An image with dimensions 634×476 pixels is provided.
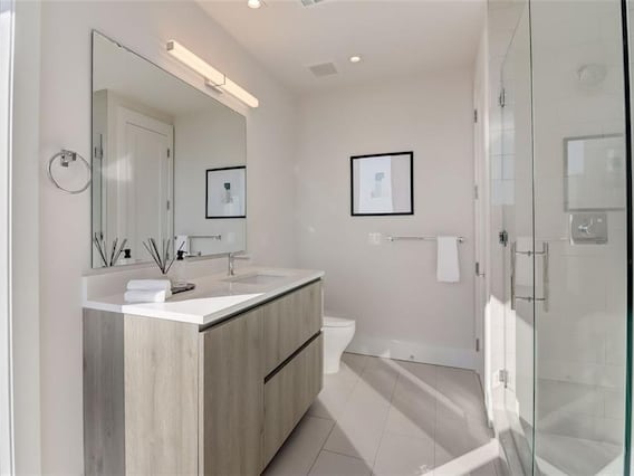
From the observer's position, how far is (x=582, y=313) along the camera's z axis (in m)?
1.46

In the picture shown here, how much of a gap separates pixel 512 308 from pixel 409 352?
1.35 m

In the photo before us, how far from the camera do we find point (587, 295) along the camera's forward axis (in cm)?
144

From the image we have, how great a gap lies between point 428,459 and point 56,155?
7.12ft

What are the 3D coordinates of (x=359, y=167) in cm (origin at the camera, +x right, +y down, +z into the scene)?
(40, -67, 314)

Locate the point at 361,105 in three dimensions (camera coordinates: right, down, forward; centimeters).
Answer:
(41, -125, 314)

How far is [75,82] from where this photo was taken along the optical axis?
128 cm

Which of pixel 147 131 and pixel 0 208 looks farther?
pixel 147 131

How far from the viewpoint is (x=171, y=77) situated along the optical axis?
176 cm

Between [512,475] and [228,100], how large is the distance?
2628 millimetres

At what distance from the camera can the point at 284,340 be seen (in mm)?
1669

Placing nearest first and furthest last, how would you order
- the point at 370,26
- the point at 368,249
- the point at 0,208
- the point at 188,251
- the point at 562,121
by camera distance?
the point at 0,208
the point at 562,121
the point at 188,251
the point at 370,26
the point at 368,249

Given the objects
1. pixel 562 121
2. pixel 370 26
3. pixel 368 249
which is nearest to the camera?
pixel 562 121

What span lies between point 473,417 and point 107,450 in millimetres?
1999

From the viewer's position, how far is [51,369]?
119cm

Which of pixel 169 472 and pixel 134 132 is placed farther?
pixel 134 132

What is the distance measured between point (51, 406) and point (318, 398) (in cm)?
157

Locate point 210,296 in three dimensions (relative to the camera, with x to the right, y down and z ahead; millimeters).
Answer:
(-468, 256, 1418)

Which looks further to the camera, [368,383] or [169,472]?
[368,383]

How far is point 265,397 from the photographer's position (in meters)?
1.49

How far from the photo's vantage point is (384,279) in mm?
3093

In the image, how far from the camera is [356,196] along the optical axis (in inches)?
125

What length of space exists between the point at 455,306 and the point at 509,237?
1.19 m
